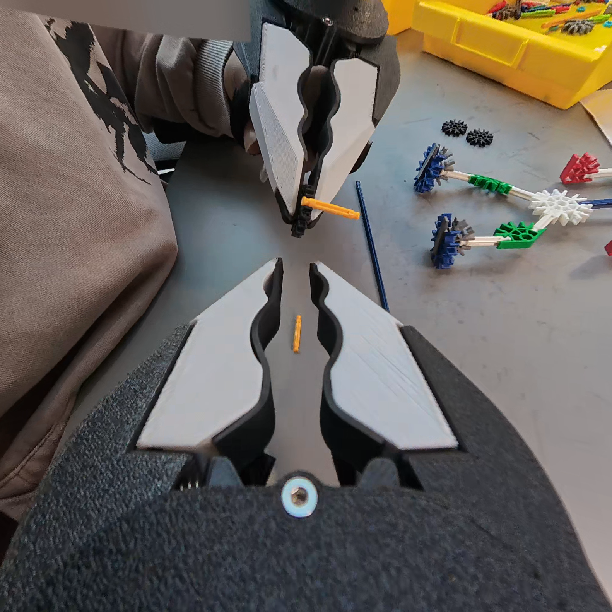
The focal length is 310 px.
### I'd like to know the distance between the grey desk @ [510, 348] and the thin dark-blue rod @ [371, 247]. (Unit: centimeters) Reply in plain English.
The distance separating the grey desk @ [510, 348] and the thin dark-blue rod @ [371, 247] is roughly 11.3 centimetres.

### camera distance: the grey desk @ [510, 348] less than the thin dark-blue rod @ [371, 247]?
Yes

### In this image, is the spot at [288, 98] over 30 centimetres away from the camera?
No

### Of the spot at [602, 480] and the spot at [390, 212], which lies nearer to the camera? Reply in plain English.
Comparing how far the spot at [602, 480] and the spot at [390, 212] are from the camera, the nearer is the spot at [602, 480].

